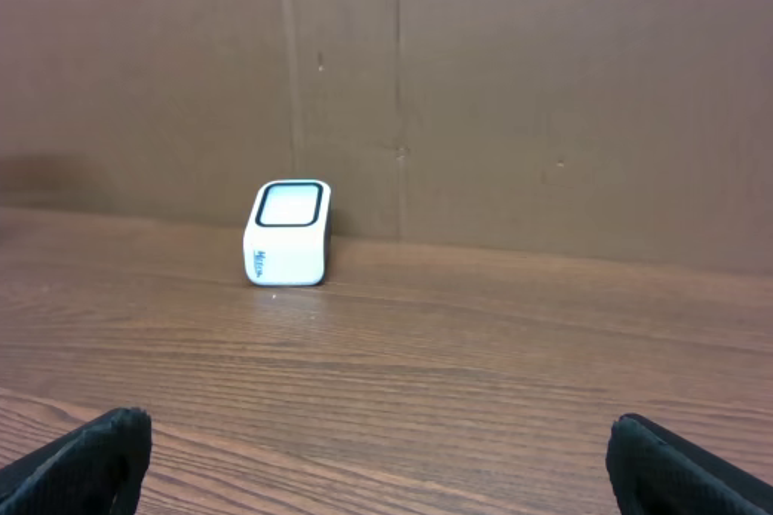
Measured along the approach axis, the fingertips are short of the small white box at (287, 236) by forty-two centimetres.
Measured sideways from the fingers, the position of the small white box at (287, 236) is ten centimetres left.
